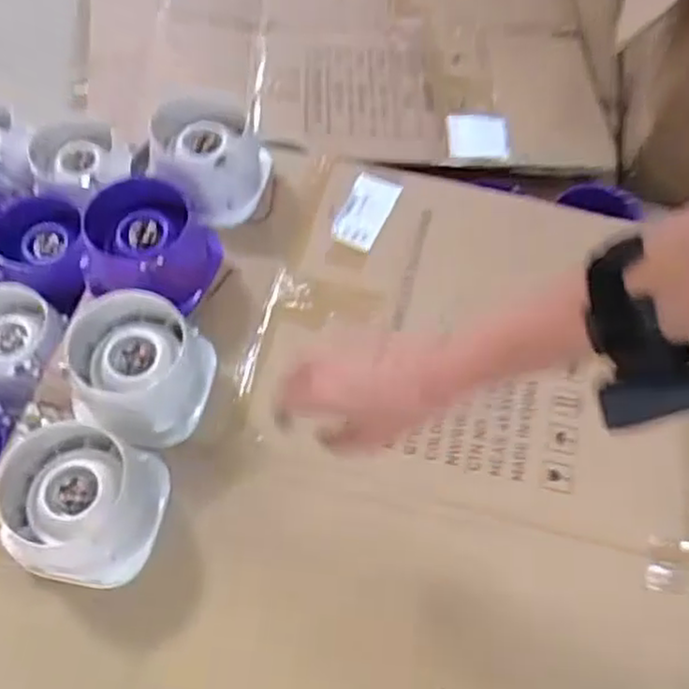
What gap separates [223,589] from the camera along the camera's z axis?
678mm

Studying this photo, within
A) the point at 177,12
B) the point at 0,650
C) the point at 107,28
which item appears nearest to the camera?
the point at 0,650

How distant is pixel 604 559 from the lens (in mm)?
687

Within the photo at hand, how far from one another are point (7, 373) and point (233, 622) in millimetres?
393

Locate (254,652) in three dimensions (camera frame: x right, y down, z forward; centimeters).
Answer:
(-8.6, 29.4, 67.5)

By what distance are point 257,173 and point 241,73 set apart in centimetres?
58.1

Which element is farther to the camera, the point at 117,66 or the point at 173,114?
the point at 117,66

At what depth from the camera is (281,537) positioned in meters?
0.683

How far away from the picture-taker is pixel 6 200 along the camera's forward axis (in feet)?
3.072

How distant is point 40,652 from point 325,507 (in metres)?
0.288

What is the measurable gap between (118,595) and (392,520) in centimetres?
26.8

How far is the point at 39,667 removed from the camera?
635 millimetres

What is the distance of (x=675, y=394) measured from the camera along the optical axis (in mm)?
387

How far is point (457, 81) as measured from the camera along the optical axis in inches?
44.67

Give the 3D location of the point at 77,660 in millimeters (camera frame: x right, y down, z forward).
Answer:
(-244, 288, 644)

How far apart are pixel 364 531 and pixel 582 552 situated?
0.700 ft

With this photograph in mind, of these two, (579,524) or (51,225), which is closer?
(579,524)

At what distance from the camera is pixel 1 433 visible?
0.777 metres

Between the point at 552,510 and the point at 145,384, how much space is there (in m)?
0.420

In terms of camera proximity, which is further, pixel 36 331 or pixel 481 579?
pixel 36 331

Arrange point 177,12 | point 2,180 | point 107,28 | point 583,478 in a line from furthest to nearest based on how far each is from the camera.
point 107,28
point 177,12
point 2,180
point 583,478

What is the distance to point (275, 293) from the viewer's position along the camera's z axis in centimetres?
79.6

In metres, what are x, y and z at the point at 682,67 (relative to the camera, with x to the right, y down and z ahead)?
(0.479, -0.391, 0.997)
